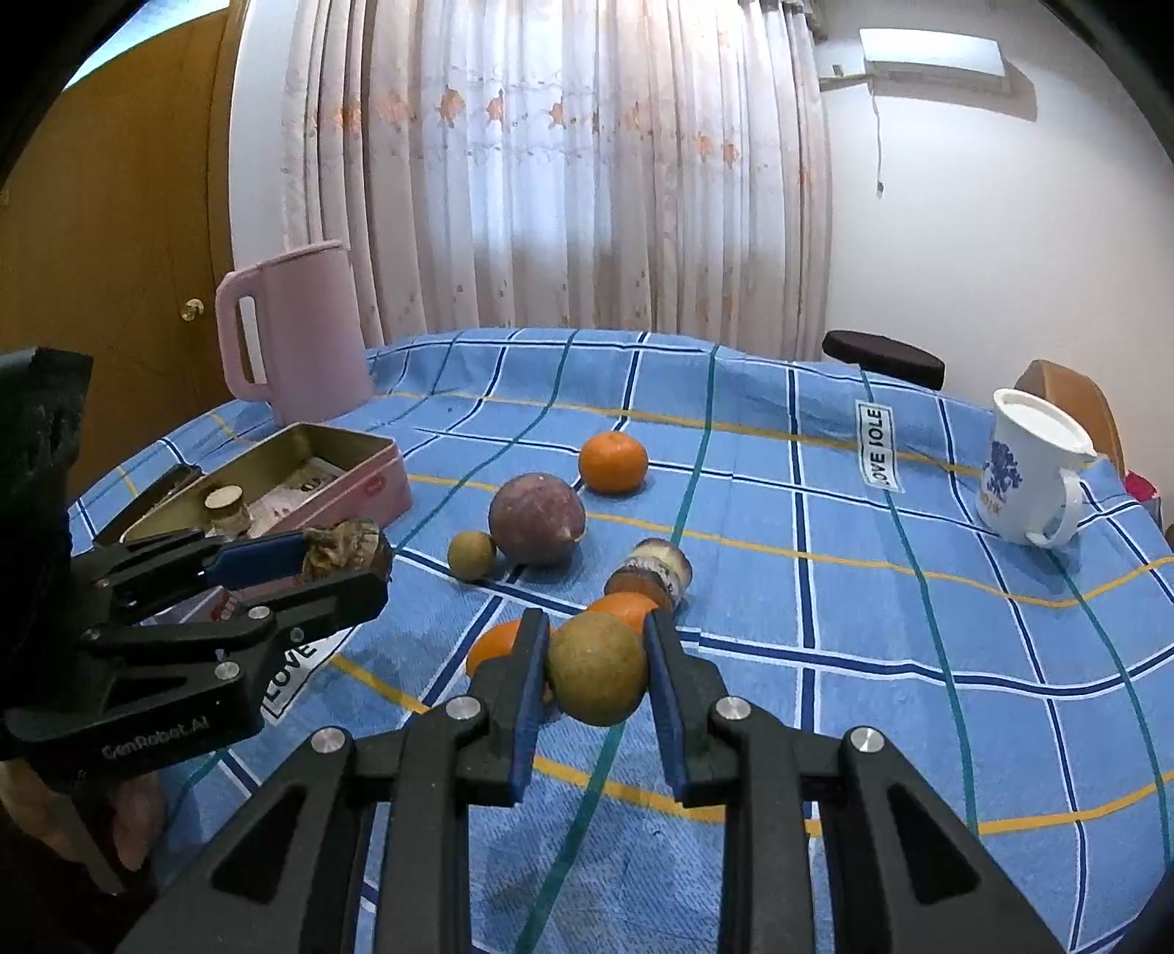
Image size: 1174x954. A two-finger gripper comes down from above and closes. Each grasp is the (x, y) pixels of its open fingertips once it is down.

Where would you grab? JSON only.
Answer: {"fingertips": [[483, 524], [598, 555]]}

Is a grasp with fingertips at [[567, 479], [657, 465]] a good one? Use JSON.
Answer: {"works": true}

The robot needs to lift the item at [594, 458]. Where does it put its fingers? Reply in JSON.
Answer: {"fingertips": [[571, 467], [657, 475]]}

